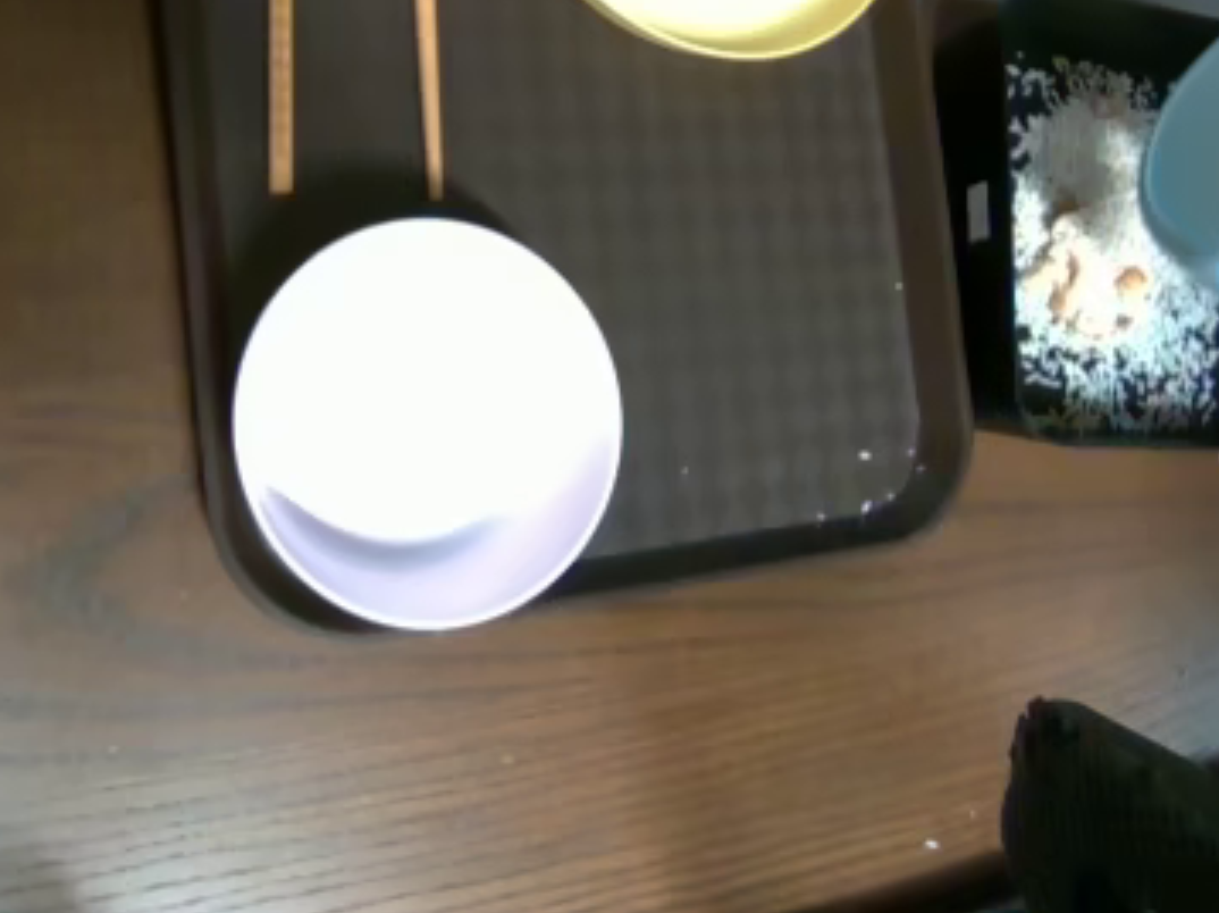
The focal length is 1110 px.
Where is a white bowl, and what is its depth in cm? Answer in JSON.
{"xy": [427, 390], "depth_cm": 36.4}
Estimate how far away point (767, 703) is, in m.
0.41
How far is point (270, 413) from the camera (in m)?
0.34
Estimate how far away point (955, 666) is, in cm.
44.5
